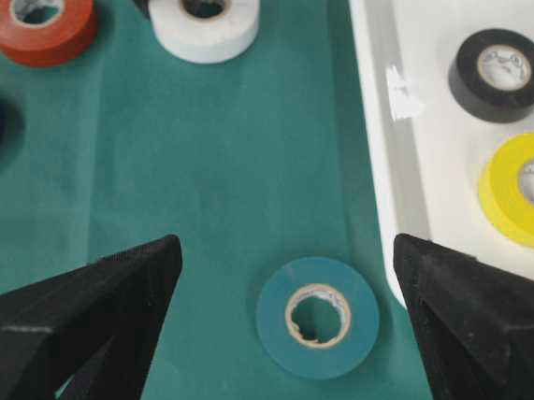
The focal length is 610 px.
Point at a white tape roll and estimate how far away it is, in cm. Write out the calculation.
Position in the image: (217, 38)
Edges: (154, 31), (256, 31)
Size in the image = 256 - 154 = 102 px
True size ~ 6.9 cm
Depth = focal length * true size / size in the image = 610 * 6.9 / 102 = 41.3 cm
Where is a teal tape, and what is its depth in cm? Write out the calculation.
Position in the image: (310, 363)
Edges: (256, 318), (378, 318)
Size in the image = 378 - 256 = 122 px
True size ~ 6.9 cm
Depth = focal length * true size / size in the image = 610 * 6.9 / 122 = 34.5 cm
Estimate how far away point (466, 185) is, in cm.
39.9
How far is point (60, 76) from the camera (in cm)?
40.6
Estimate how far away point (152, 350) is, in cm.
14.2
